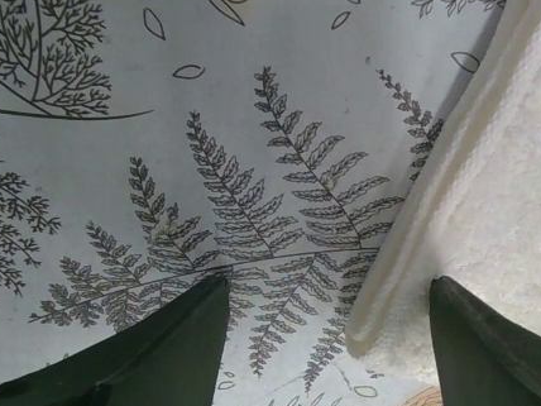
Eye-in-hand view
The estimated depth of the spot at pixel (186,320) from the camera is 4.4 inches.
The estimated depth of the spot at pixel (501,373) from the camera is 3.2 inches.
From the viewpoint of this photo, the spot at pixel (41,339) is 6.1 inches away.
Comparing the spot at pixel (531,393) and the spot at pixel (53,99), the more distant object is the spot at pixel (53,99).
